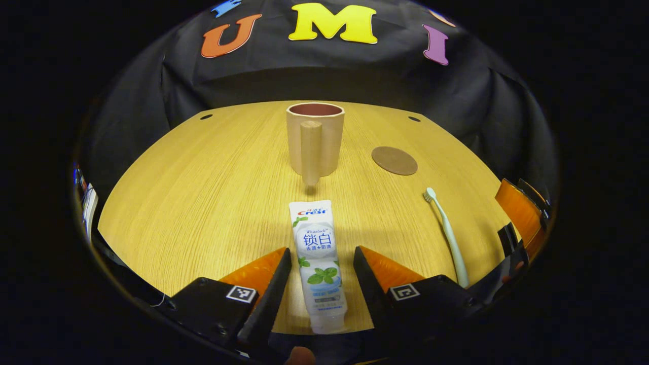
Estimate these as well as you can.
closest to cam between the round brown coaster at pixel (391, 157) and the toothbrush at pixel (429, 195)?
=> The toothbrush.
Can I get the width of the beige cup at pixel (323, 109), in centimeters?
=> 7.0 centimeters.
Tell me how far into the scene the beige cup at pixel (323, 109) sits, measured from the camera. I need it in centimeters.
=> 21.8 centimeters.
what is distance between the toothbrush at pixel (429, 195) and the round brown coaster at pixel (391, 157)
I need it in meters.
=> 0.113 meters.
